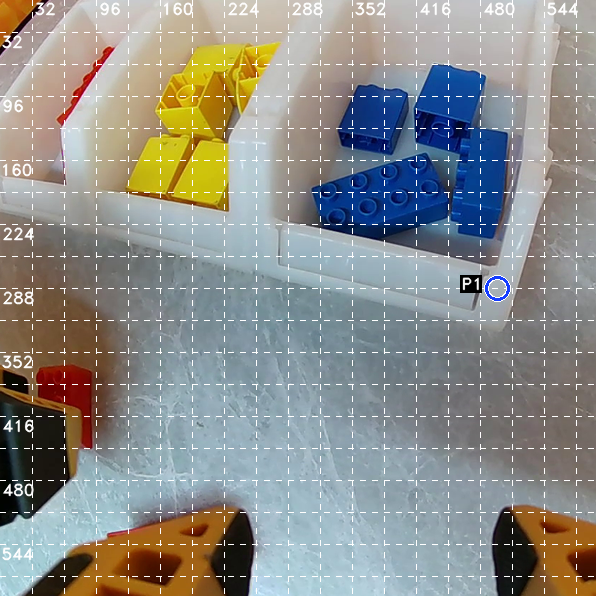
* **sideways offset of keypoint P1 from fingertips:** right by 5.4 centimetres
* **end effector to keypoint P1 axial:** 11.1 centimetres
